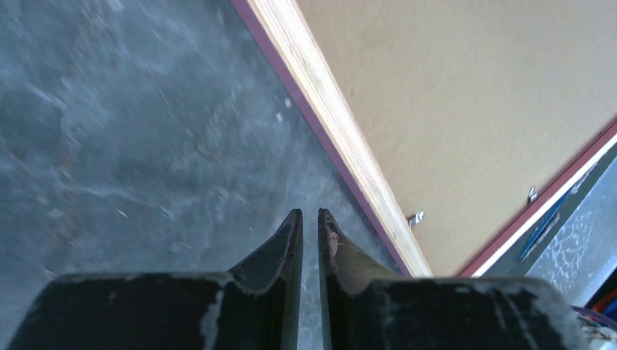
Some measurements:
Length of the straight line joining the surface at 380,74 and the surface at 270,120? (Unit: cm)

The 3D distance between the surface at 380,74 and the surface at 270,120 comes to 6.1 cm.

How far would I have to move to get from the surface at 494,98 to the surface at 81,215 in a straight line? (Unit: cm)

The distance of the surface at 494,98 from the surface at 81,215 is about 24.4 cm.

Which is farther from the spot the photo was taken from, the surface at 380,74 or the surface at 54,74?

Between the surface at 380,74 and the surface at 54,74, the greater distance from the camera belongs to the surface at 380,74.

